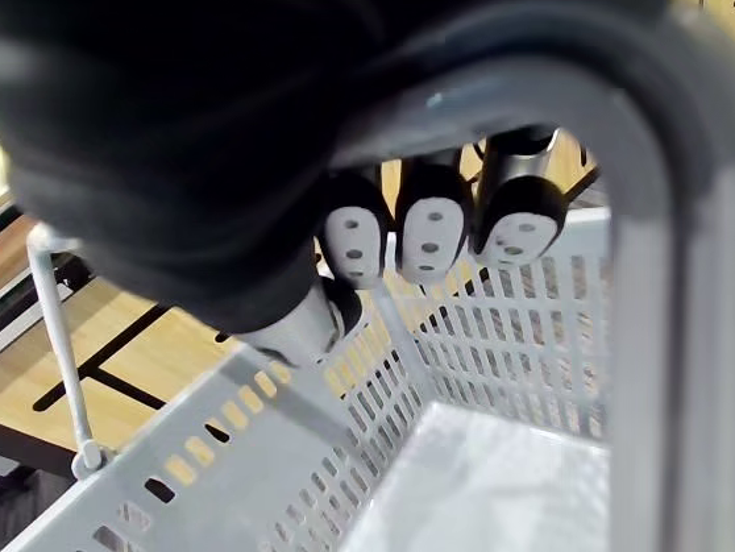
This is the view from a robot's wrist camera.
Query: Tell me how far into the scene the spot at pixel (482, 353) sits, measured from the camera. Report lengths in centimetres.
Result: Approx. 30.3 cm.
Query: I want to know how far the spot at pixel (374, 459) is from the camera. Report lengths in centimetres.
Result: Approx. 31.9 cm.
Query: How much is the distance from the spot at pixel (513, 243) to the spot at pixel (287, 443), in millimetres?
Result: Approx. 211 mm.
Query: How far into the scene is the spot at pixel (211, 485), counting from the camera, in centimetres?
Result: Approx. 21.8 cm.
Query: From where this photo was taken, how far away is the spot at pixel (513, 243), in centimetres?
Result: Approx. 10.7 cm.
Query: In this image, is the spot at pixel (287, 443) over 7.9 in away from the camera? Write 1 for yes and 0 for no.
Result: 1
